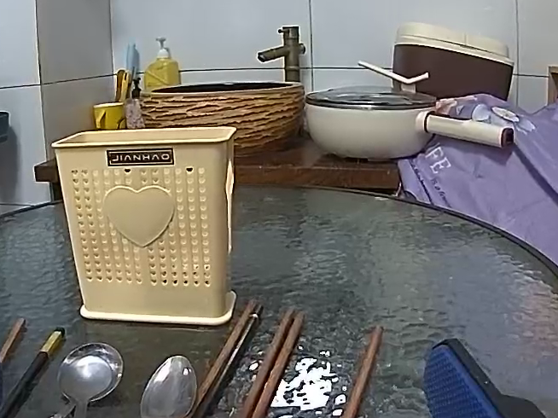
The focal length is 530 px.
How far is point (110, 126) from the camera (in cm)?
140.9
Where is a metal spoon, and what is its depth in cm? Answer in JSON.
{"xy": [170, 393], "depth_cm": 31.4}
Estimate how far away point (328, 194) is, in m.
0.825
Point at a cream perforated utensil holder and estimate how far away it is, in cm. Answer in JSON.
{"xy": [147, 197], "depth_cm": 41.1}
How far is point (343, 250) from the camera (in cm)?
59.1
